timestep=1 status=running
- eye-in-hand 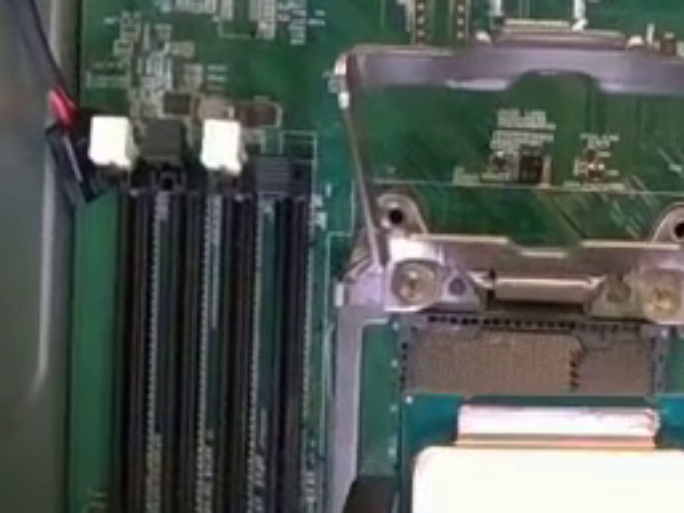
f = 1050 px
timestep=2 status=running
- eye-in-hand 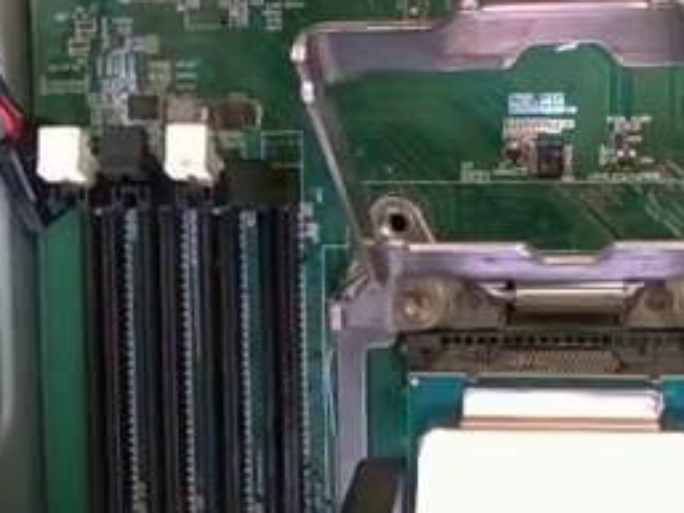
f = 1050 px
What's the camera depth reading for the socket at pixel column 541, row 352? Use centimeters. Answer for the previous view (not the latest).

about 19.8 cm

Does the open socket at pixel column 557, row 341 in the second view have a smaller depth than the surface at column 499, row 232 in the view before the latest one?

yes

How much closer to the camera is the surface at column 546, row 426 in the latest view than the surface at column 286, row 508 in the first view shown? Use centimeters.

6.8 cm

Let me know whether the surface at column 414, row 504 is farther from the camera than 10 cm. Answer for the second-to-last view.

yes

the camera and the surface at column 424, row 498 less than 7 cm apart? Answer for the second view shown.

no

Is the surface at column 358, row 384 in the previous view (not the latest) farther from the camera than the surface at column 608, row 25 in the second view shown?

yes

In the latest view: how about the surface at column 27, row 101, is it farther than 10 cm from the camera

yes

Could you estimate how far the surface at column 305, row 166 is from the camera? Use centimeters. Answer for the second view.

about 18.2 cm

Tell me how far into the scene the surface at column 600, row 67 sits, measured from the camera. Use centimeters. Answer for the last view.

about 17.0 cm

